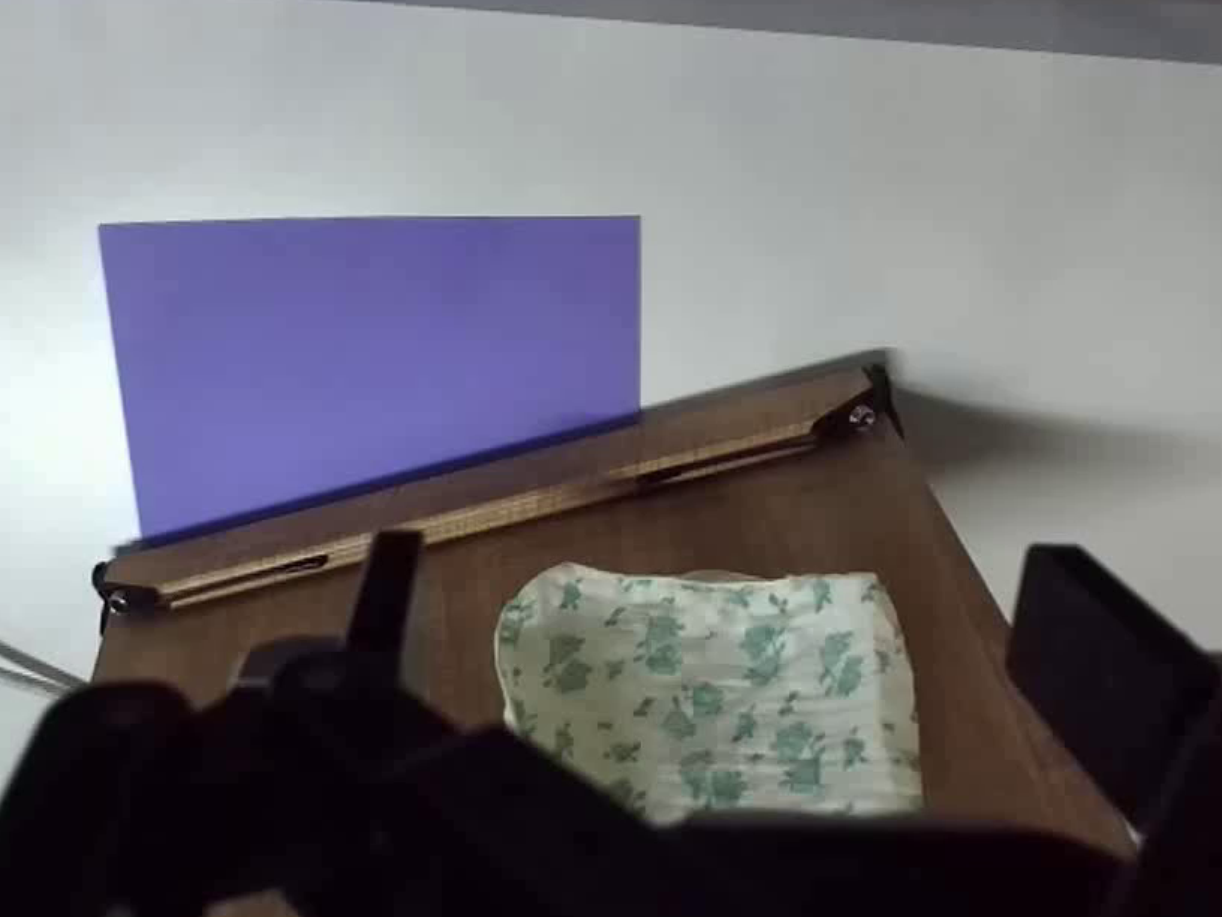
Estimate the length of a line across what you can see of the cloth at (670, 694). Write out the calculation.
Actual size ≈ 15.0 cm
Opposite edges: (500, 690), (915, 702)
Size in pixels = √((915 - 500)² + (702 - 690)²) = 415 px
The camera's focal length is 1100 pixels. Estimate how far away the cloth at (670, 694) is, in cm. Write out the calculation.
Depth = focal length · actual size / size in pixels = 1100 · 15.0 / 415 = 39.8 cm
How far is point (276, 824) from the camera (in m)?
0.114
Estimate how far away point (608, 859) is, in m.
0.083
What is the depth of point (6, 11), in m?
0.490
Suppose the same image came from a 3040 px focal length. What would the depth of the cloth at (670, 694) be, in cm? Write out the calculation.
Depth = focal length · actual size / size in pixels = 3040 · 15.0 / 415 = 109.9 cm
